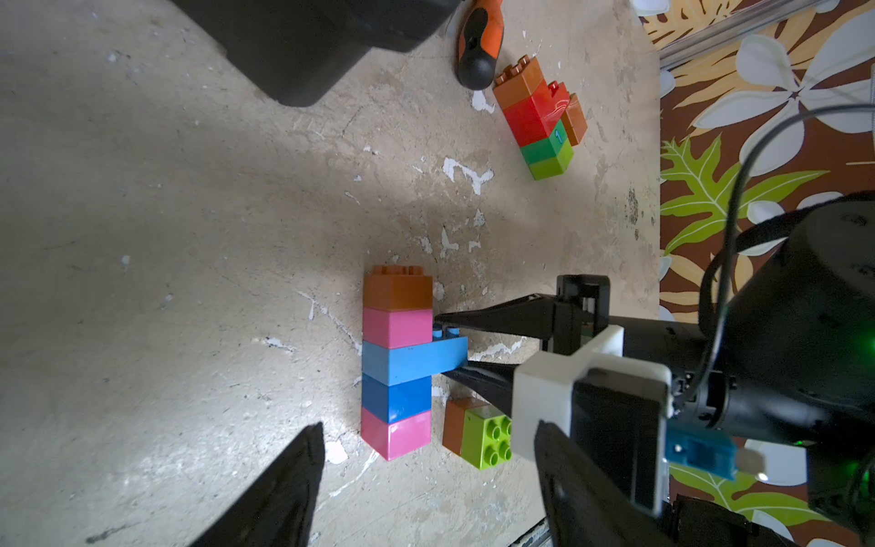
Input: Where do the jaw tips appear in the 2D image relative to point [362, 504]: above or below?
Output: Above.
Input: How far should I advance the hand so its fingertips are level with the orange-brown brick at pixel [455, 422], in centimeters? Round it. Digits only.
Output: 10
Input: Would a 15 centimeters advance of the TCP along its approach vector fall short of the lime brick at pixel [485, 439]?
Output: No.
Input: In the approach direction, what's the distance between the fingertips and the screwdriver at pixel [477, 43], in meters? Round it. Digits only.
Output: 0.21
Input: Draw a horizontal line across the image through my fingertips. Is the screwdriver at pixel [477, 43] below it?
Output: No.
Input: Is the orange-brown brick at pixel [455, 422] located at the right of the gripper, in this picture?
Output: Yes.
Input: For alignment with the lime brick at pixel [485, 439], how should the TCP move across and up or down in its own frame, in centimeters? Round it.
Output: 4 right, 11 down
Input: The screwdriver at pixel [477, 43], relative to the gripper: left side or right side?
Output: right
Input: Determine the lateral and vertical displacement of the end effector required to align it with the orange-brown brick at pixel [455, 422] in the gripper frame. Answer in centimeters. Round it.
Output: 2 right, 11 down
